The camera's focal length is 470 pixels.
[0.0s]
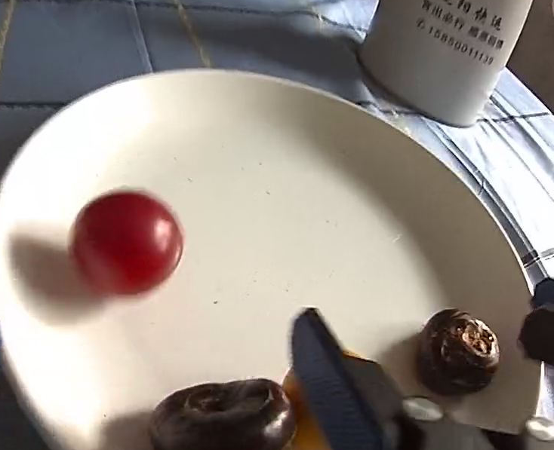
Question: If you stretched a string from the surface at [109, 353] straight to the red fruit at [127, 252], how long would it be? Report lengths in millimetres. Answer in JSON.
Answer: {"answer_mm": 41}

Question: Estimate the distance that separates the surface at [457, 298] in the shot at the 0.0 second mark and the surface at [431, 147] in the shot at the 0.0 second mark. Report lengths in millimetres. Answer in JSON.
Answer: {"answer_mm": 164}

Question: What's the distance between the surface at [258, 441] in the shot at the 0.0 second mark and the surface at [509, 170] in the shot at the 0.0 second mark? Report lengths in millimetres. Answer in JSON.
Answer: {"answer_mm": 369}

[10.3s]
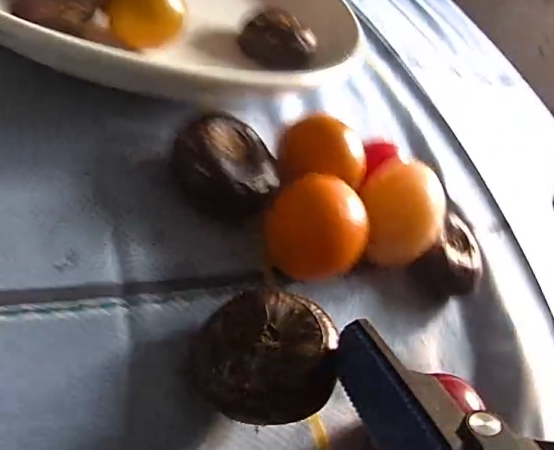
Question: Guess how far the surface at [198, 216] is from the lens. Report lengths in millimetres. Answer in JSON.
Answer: {"answer_mm": 166}

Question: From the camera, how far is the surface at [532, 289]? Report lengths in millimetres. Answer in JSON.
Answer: {"answer_mm": 256}

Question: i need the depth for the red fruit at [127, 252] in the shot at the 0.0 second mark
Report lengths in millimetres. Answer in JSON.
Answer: {"answer_mm": 147}

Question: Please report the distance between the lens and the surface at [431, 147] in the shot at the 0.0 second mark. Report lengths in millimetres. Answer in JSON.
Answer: {"answer_mm": 365}

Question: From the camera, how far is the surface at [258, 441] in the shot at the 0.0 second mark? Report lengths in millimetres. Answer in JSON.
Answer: {"answer_mm": 119}

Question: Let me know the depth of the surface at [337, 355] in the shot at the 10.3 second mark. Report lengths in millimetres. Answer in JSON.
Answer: {"answer_mm": 120}

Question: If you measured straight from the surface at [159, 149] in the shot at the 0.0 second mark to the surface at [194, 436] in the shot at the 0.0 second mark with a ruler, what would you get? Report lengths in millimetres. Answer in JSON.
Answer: {"answer_mm": 157}

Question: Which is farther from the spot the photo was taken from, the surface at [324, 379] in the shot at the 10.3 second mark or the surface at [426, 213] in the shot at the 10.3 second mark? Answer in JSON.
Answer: {"answer": "surface at [426, 213] in the shot at the 10.3 second mark"}

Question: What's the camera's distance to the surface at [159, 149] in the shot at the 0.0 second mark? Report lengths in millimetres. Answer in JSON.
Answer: {"answer_mm": 233}

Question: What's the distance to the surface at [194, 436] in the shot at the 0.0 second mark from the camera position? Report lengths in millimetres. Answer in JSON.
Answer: {"answer_mm": 115}

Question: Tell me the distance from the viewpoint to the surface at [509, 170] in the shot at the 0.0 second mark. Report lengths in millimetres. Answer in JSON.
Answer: {"answer_mm": 394}

